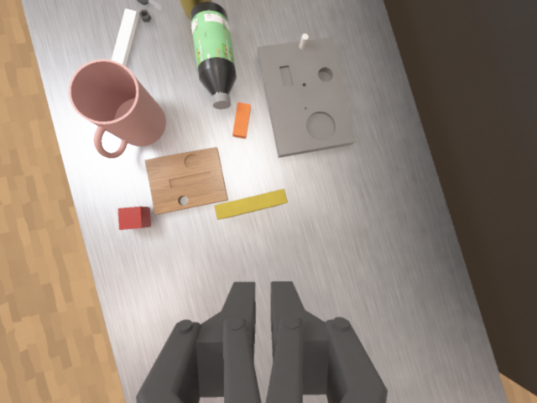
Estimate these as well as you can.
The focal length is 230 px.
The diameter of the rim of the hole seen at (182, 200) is 17 mm.
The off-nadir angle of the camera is 5°.
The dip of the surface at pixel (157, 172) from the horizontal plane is 0°.
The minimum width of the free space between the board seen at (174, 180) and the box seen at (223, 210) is 12 mm.
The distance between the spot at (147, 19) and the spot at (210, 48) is 159 mm.
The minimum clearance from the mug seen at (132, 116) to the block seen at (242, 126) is 118 mm.
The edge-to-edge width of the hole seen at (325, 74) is 27 mm.
